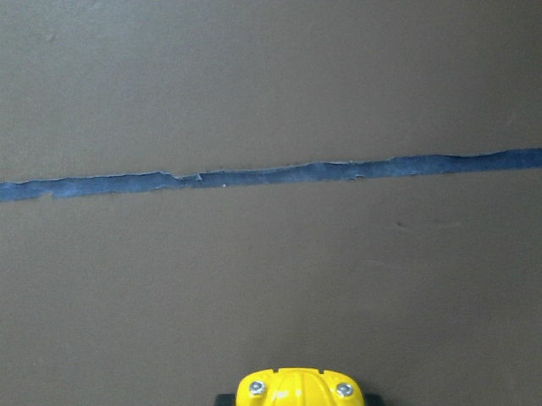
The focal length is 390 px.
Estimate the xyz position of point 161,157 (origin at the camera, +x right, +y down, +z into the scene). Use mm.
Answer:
(-52, -22, 186)

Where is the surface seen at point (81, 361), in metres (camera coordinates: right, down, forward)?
(-0.080, 0.066, 0.165)

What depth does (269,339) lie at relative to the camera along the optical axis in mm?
167

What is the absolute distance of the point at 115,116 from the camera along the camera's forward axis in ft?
0.626

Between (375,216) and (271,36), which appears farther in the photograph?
(271,36)

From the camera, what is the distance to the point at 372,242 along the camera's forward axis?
0.580ft

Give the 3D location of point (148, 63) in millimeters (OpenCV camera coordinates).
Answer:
(-62, -72, 198)

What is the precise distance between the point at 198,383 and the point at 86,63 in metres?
0.162

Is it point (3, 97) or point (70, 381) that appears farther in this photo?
point (3, 97)

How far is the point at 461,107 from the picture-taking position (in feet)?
0.630

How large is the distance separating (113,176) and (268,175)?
0.238 ft

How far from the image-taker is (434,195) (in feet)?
0.596

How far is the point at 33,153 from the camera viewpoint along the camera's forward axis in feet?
0.612

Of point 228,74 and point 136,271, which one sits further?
point 228,74

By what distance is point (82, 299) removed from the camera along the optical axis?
17.1 cm

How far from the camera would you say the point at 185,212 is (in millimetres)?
180

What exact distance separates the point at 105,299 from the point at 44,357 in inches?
1.33

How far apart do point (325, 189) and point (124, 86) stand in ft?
0.364

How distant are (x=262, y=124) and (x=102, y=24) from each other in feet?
0.330

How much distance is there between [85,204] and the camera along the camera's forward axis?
18.1cm
